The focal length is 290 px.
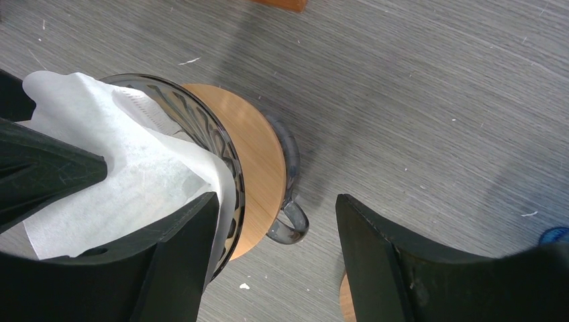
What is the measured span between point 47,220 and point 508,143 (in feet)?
1.069

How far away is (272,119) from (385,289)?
0.215 metres

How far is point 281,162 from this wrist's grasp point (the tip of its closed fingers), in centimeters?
3.4

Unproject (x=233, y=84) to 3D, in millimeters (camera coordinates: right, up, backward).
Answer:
(-47, 80, -287)

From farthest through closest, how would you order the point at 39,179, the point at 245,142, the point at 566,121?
1. the point at 566,121
2. the point at 245,142
3. the point at 39,179

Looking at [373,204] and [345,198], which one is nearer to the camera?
[345,198]

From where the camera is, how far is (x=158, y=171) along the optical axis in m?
0.142

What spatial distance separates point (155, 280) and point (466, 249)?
274mm

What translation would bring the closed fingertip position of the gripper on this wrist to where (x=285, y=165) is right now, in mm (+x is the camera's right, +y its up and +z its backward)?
(6, 18, -29)

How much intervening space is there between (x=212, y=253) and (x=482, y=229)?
0.243 metres

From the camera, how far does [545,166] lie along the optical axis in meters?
0.239

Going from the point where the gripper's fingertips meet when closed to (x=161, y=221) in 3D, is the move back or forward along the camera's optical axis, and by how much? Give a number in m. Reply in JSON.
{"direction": "back", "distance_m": 0.047}

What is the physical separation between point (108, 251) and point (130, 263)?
0.047ft

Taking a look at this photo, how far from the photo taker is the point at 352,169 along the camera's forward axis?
0.272 meters

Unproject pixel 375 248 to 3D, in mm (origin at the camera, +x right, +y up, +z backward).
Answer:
(29, -26, -90)

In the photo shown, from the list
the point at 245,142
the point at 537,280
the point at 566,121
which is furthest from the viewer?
the point at 566,121

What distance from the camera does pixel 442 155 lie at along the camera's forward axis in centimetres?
25.5

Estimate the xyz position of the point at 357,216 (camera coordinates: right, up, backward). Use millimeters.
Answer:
(29, -20, -111)

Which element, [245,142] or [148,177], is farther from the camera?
[245,142]

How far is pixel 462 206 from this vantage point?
0.256m

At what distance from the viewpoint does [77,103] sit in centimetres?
13.1

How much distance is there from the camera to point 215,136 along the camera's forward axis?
0.417 feet

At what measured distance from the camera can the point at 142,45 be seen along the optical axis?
11.95 inches

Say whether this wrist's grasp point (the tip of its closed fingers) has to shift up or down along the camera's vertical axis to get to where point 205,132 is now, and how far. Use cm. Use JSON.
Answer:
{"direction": "up", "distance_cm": 3.2}

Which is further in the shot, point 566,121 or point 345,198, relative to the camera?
point 566,121

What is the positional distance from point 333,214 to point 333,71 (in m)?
0.134

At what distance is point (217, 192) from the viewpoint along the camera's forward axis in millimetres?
134
